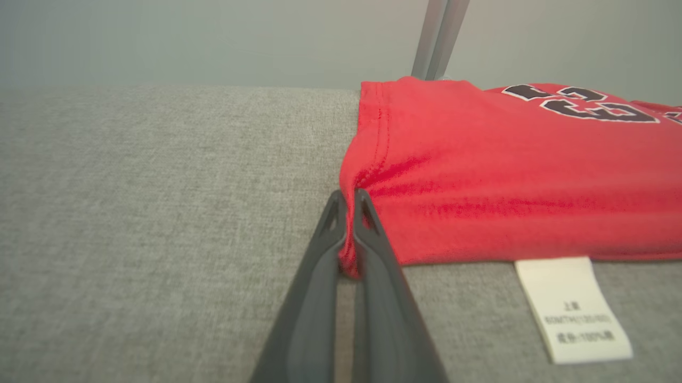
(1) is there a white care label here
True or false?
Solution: true
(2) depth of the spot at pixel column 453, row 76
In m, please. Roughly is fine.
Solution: About 0.50 m.
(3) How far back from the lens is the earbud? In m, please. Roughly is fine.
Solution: I can't answer that: there isn't an earbud in the photo.
